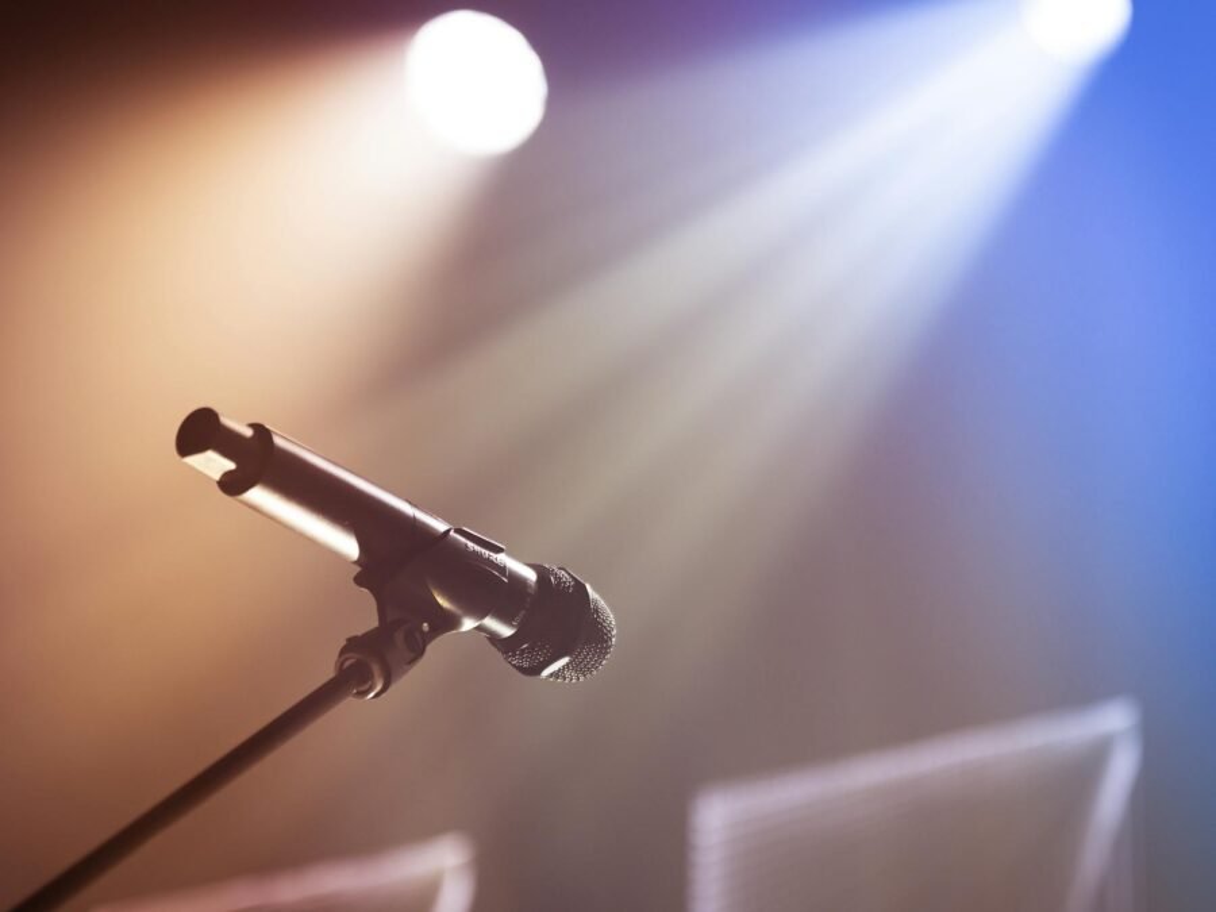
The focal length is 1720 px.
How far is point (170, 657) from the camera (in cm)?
113.8
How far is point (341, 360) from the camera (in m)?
1.249
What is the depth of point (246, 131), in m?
1.211
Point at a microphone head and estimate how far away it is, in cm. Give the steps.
Location: (561, 630)
Endpoints: (538, 676), (584, 583)
Apparent span = sqrt((584 - 538)**2 + (676 - 583)**2) = 104 px
Actual span ~ 5.3 cm
Depth = focal length * actual span / apparent span = 1720 * 5.3 / 104 = 87.7 cm
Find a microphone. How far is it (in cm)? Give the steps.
Location: (412, 542)
Endpoints: (181, 424), (607, 655)
Apparent span = sqrt((607 - 181)**2 + (655 - 424)**2) = 485 px
Actual span ~ 22.4 cm
Depth = focal length * actual span / apparent span = 1720 * 22.4 / 485 = 79.4 cm
